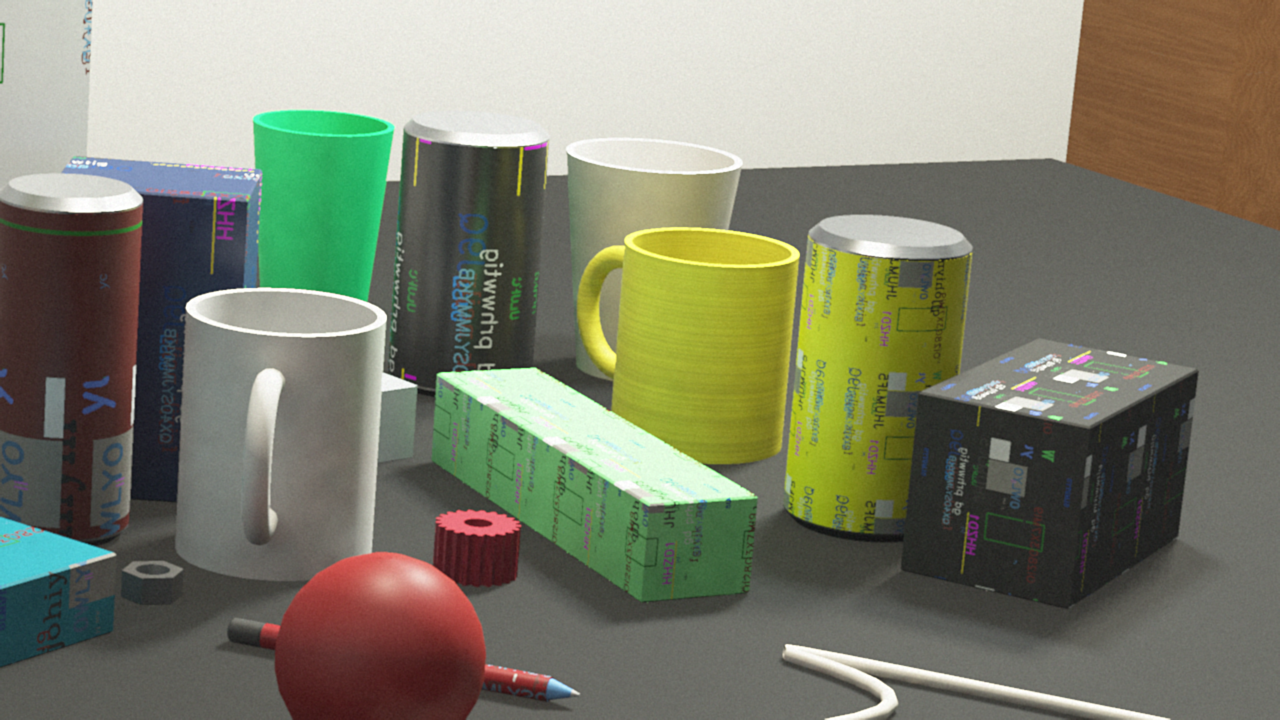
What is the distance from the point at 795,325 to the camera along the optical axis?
1.686 meters

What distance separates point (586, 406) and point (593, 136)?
2.324 feet

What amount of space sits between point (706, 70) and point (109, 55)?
39.9 cm

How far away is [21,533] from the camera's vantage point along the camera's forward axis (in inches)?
45.42

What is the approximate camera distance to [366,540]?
4.075 feet

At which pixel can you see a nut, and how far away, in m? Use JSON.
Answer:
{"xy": [152, 582], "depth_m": 1.178}

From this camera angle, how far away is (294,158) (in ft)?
4.994

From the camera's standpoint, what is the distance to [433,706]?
3.344 ft

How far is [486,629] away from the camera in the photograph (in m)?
1.183

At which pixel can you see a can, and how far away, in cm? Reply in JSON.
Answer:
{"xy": [68, 352], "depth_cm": 121.1}

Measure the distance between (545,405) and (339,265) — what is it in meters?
0.232

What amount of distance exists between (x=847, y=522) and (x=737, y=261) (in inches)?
7.43

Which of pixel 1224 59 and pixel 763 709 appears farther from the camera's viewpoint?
pixel 1224 59

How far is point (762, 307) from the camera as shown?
55.52 inches

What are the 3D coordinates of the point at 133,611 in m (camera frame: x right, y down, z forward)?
(-0.180, 0.089, 1.172)

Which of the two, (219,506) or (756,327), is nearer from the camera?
(219,506)

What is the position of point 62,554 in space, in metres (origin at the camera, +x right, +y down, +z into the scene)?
(-0.198, 0.067, 1.135)

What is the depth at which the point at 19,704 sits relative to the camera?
1.074 metres
